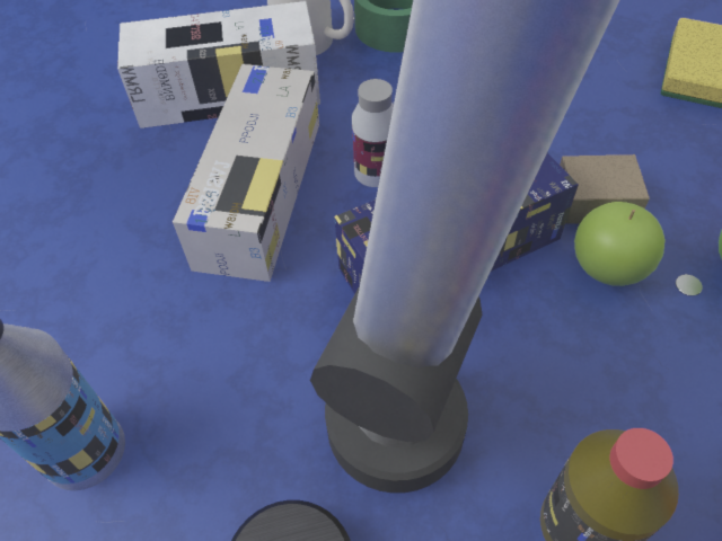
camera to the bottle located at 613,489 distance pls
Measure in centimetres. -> 39
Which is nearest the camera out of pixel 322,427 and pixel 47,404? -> pixel 47,404
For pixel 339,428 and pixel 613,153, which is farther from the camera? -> pixel 613,153
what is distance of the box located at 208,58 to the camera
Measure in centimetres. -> 68
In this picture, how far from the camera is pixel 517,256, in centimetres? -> 62
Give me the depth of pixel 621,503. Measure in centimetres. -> 39
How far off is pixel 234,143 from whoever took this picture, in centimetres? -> 62
